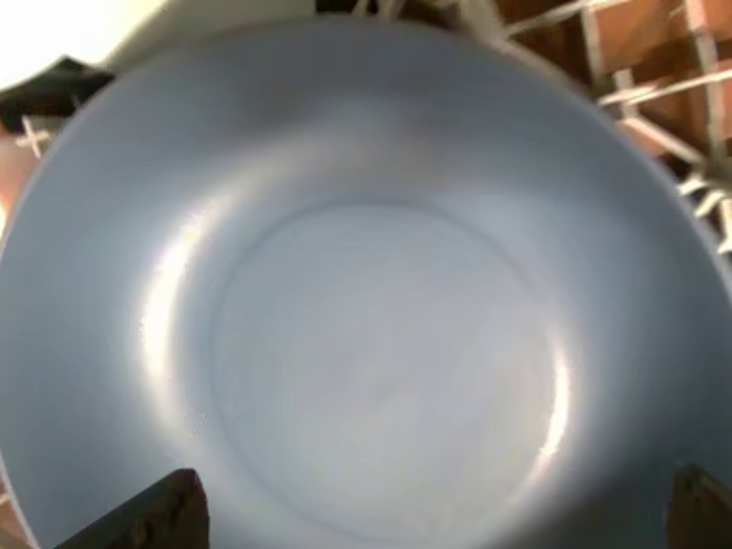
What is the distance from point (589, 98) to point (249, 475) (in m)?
0.193

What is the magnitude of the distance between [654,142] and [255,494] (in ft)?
0.670

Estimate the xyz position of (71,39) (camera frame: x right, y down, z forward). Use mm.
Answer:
(-85, -68, 189)

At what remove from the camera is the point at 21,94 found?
12.02 inches

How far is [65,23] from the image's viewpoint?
18.7 cm

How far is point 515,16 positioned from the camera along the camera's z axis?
9.72 inches

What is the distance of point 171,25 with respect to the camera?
0.207 metres

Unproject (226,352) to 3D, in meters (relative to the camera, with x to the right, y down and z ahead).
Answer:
(-0.049, 0.028, 0.227)

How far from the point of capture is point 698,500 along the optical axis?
0.081m

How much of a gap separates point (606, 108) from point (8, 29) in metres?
0.200

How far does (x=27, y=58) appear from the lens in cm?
19.5

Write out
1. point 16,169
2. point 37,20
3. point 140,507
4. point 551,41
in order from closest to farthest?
point 140,507
point 37,20
point 16,169
point 551,41

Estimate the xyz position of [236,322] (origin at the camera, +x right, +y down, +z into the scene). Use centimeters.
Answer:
(-4.5, 1.7, 22.4)

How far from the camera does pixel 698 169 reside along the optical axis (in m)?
0.227

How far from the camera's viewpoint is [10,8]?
0.189m

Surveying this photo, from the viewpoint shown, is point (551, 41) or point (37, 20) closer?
point (37, 20)

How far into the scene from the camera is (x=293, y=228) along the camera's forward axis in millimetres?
214

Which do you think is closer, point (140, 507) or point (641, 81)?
point (140, 507)

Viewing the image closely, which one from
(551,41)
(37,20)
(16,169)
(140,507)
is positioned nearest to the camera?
(140,507)

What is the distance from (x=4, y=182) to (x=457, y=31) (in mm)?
171

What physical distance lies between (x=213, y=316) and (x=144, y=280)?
0.026 meters

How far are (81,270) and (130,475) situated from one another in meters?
0.072
